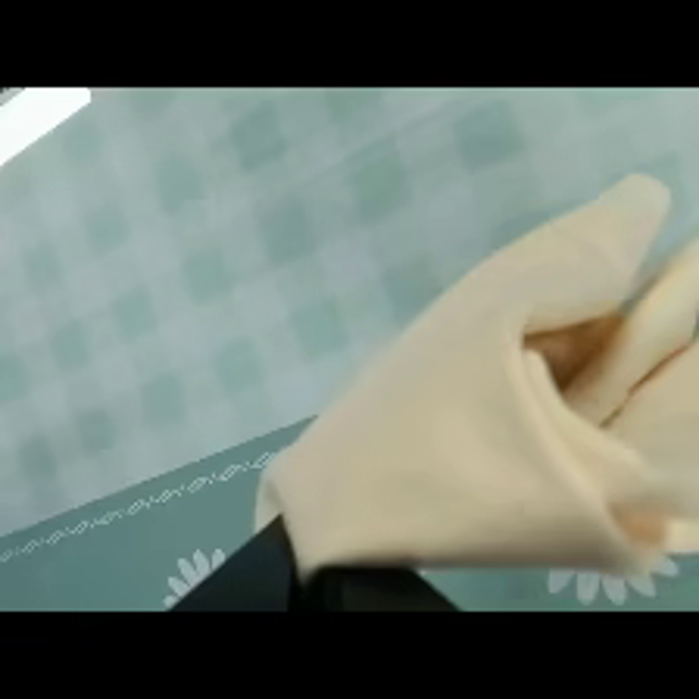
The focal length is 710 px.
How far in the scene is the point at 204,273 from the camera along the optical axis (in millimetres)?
609

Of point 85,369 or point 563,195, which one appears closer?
point 563,195

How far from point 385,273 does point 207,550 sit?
0.290 meters

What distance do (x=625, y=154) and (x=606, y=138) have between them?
0.051 ft

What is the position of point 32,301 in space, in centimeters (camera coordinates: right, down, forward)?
(-25.2, -8.1, 66.7)

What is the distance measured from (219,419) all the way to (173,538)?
122 millimetres

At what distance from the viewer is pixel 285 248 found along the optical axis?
0.578 m

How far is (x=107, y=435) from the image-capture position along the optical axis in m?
0.667

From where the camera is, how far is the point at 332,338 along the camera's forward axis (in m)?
0.570

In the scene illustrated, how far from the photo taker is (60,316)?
65.9 centimetres

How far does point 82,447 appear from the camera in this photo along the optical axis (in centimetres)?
68.0

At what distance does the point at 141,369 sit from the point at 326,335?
0.598ft

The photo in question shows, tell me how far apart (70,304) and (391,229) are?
304mm

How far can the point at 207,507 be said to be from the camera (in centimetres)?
63.3

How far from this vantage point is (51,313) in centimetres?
66.2

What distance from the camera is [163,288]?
24.35 inches

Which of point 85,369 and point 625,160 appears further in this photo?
point 85,369

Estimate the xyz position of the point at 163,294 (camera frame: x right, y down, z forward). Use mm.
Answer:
(-122, -81, 622)

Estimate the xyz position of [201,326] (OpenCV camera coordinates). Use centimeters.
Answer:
(-8.8, -5.4, 61.7)

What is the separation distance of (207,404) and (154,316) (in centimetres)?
9.1
